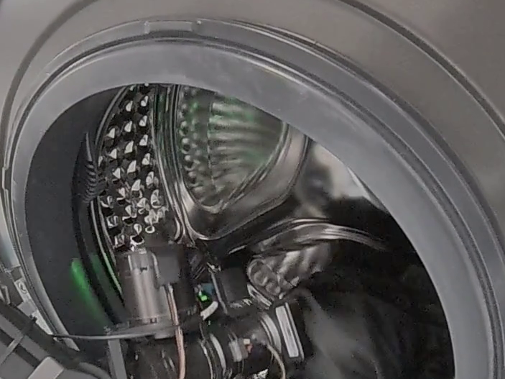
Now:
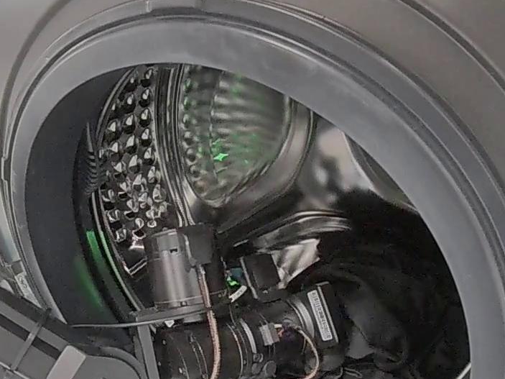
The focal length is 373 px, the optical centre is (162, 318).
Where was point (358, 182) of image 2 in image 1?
[352, 191]
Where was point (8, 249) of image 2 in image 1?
[7, 255]
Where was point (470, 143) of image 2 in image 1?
[454, 166]
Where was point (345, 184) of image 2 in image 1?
[338, 193]
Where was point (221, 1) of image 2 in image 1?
[216, 25]
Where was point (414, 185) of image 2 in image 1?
[398, 206]
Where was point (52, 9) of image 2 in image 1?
[53, 25]
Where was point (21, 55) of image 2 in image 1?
[22, 68]
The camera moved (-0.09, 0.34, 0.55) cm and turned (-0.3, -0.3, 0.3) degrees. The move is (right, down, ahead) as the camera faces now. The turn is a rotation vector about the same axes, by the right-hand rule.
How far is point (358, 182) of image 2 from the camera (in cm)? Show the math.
Same point in image 1: (352, 191)
Lens distortion: too large to triangulate
Depth ≈ 34.1 cm
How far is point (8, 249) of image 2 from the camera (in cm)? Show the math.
Same point in image 1: (7, 255)
Lens distortion: too large to triangulate
Depth ≈ 31.0 cm
